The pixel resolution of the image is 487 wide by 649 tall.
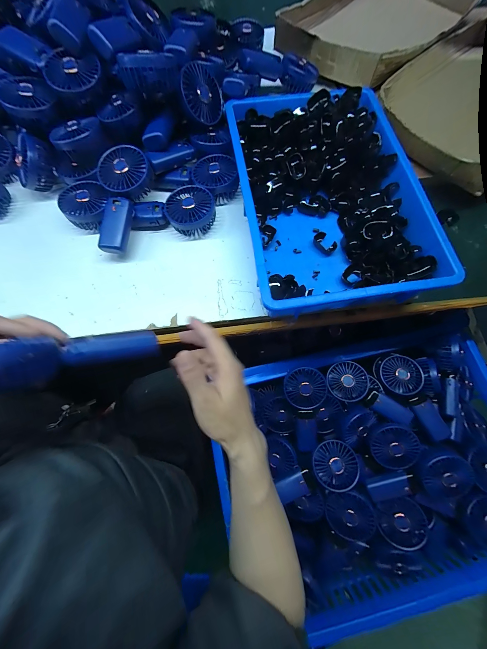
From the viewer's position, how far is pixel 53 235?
0.462m

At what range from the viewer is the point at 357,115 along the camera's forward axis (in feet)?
1.432

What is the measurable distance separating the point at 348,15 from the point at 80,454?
1.284m

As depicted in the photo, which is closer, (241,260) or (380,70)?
(241,260)

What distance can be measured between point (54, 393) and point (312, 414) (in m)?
0.563

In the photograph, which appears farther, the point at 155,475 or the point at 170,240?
the point at 170,240

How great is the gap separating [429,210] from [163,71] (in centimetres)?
46.4

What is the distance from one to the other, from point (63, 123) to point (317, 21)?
78.3 cm

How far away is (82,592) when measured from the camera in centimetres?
17.6

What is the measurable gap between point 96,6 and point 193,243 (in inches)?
16.44

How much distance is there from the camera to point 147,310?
1.330 feet

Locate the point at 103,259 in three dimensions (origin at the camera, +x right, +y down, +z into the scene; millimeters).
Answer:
(-252, -117, 434)

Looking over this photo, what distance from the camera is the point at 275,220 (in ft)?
1.493

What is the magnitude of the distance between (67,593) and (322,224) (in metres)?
0.548

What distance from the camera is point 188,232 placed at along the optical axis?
447 mm

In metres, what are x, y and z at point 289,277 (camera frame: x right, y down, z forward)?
(0.074, -0.076, 0.391)

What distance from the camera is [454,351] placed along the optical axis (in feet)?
1.748

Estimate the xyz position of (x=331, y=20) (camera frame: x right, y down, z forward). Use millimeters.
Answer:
(255, -880, 698)

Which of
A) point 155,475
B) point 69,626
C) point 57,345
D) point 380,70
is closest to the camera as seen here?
point 69,626

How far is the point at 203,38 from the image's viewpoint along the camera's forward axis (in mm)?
476

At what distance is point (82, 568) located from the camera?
19.0cm

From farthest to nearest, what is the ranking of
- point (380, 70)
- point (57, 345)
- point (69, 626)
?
1. point (380, 70)
2. point (57, 345)
3. point (69, 626)

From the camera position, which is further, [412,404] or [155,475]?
[412,404]
